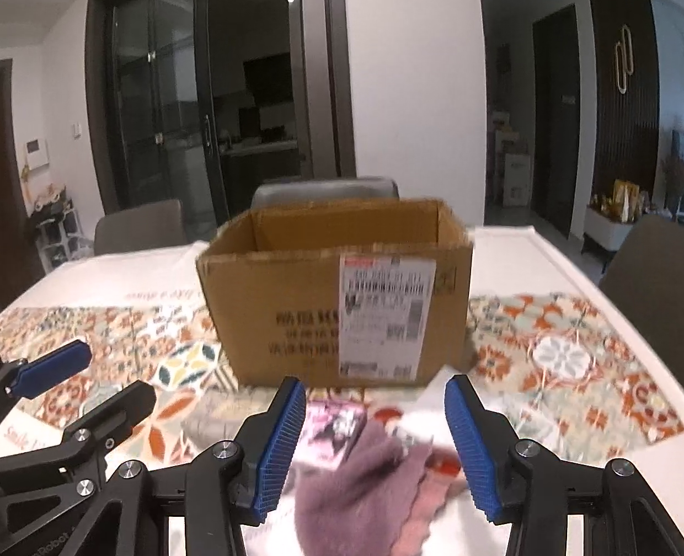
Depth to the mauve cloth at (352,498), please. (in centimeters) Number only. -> 20.2
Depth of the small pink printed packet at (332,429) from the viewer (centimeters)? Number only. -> 24.8
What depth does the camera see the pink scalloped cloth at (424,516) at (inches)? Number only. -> 7.5
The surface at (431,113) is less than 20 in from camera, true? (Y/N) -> N
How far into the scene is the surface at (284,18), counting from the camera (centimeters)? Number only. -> 274.7
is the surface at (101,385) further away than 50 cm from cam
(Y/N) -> N
